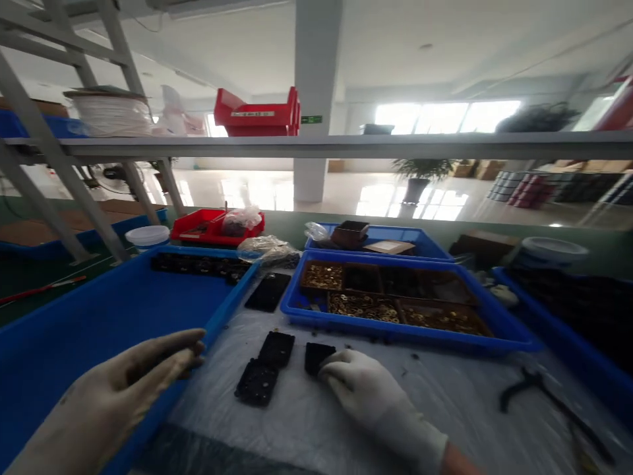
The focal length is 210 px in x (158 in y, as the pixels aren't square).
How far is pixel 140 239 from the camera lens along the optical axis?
0.64 m

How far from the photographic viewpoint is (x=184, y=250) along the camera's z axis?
0.63 metres

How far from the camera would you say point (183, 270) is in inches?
23.79

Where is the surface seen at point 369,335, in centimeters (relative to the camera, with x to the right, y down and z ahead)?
(10.5, 26.5, 43.7)

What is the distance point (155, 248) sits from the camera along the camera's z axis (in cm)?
61.8

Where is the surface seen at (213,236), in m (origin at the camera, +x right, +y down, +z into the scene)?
(-0.396, -0.003, 0.747)

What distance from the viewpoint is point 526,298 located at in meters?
0.51

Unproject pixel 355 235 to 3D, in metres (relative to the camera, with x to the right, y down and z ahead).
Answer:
(0.137, -0.011, 0.784)

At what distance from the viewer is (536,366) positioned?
41.9cm

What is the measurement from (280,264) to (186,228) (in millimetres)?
497

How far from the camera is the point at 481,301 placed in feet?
1.66

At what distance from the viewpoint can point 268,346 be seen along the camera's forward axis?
0.38m

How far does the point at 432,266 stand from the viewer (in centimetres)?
63.4
